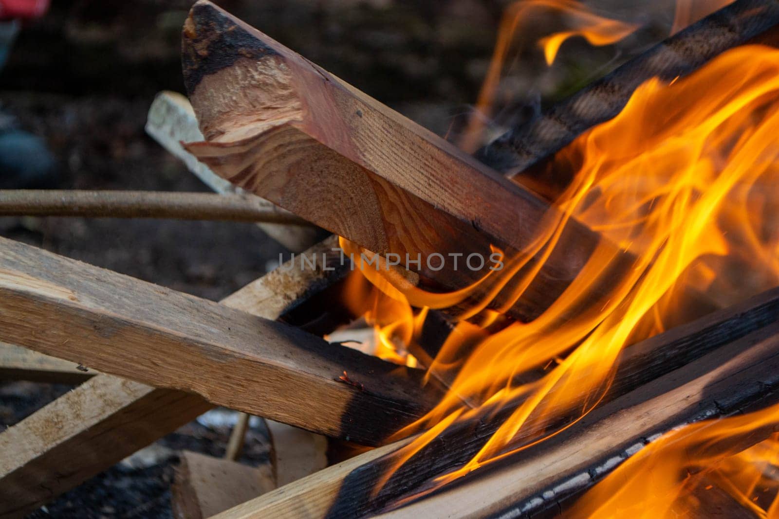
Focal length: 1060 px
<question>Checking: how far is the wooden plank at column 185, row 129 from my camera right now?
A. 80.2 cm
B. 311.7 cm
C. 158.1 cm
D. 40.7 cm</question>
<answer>A</answer>
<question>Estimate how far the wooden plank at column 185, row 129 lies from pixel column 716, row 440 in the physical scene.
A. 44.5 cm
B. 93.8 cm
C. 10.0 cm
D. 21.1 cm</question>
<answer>A</answer>
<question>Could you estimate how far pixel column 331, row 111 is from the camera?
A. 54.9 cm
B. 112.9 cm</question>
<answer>A</answer>
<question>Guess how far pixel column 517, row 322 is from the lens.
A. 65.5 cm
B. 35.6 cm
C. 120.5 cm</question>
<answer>A</answer>
